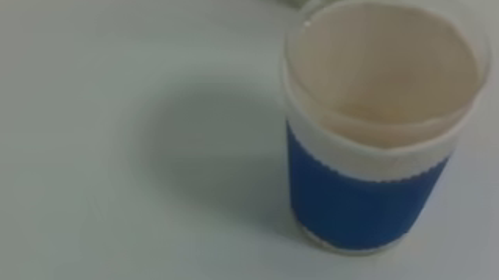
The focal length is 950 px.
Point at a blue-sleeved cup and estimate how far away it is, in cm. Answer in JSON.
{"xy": [387, 58], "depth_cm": 37.8}
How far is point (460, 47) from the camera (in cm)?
35.5
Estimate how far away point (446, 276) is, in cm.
40.7
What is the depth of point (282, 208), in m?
0.428
